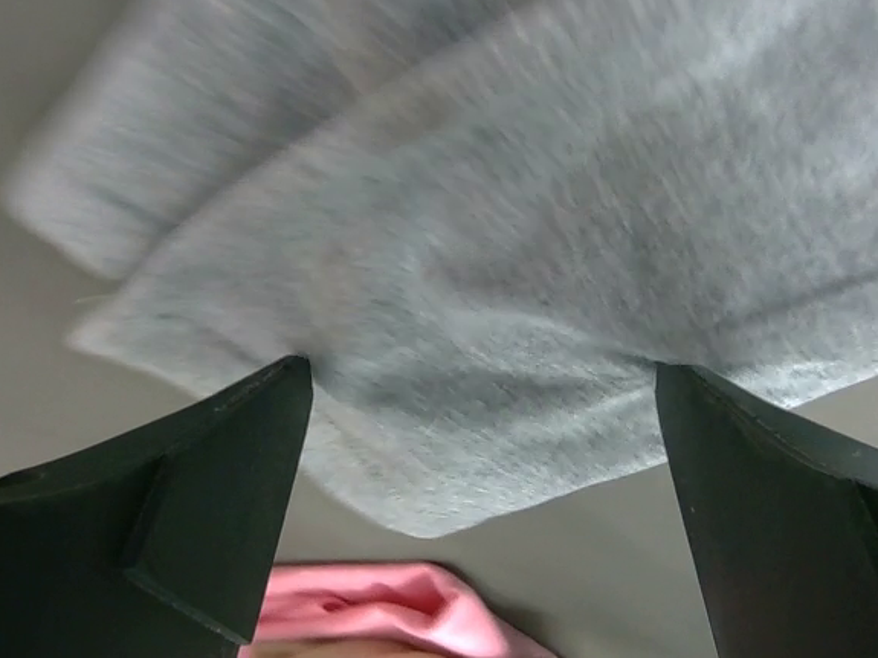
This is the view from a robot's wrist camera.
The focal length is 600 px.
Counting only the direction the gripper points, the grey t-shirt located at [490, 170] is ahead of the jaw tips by 1.5cm.
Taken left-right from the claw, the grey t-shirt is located 0.2cm right.
